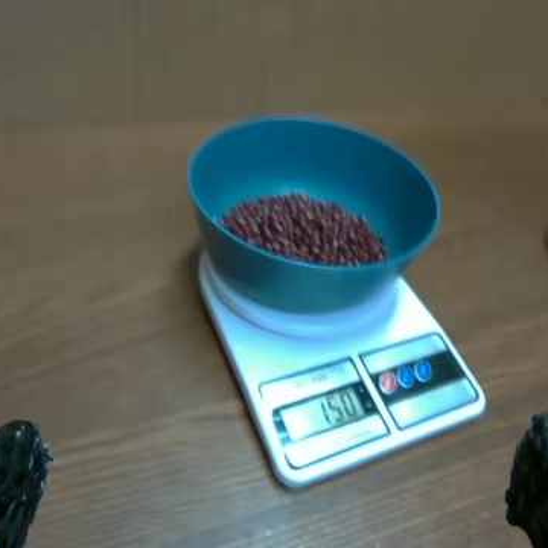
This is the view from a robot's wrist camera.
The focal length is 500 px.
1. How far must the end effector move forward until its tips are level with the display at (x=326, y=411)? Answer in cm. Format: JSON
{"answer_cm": 16.6}
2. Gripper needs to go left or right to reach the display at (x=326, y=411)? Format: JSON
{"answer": "right"}
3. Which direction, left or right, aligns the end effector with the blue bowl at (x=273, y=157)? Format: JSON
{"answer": "left"}
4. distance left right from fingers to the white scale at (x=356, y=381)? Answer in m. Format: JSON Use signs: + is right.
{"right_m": 0.045}
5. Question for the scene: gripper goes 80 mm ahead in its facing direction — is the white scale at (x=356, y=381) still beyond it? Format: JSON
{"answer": true}
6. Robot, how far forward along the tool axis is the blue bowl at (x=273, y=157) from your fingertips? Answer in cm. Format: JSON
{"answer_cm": 32.4}
